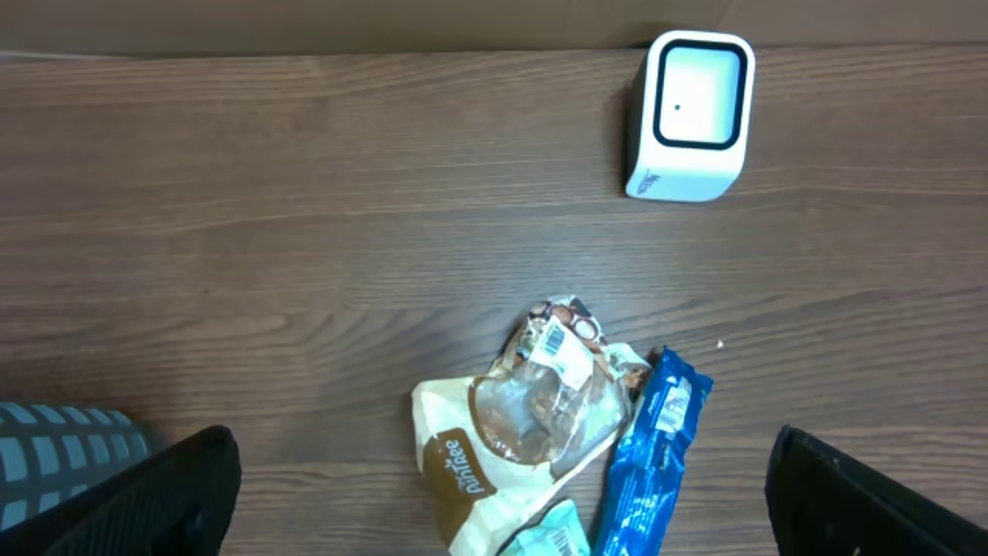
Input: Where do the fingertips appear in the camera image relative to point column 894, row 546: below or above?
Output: In the camera image, the fingertips are above point column 894, row 546.
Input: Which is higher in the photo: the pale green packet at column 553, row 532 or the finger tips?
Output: In the photo, the finger tips appear higher than the pale green packet at column 553, row 532.
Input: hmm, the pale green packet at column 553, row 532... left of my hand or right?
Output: Should be right.
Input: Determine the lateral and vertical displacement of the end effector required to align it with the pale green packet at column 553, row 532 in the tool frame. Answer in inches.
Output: Go 1.7 in right and 10.8 in down.
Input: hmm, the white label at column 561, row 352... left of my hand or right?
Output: Should be right.
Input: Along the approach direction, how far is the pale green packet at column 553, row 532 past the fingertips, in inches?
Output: Looks like 7.6 in.
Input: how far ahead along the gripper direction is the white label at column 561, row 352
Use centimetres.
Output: 26.3 cm along the approach axis.
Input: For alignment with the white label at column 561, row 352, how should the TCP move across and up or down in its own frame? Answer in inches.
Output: The gripper should go 2.0 in right and 6.1 in down.
